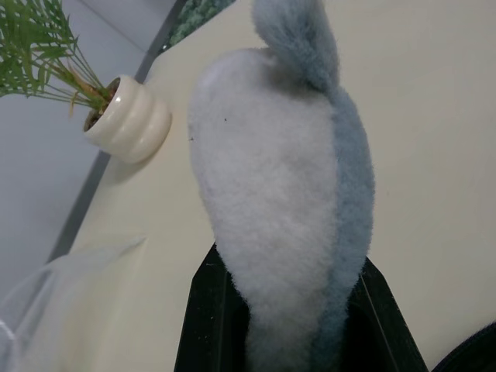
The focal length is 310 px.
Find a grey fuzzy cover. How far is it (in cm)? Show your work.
Pixel: (281, 156)
Edge pixels: (207, 209), (370, 163)
Size in the image = √((370 - 207)² + (209 - 163)²) = 169 px
Real size ≈ 3.4 cm
Distance from the camera = focal length × real size / size in the image = 310 × 3.4 / 169 = 6.2 cm
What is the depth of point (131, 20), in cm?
81.4
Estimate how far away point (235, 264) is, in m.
0.059
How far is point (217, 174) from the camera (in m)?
0.062
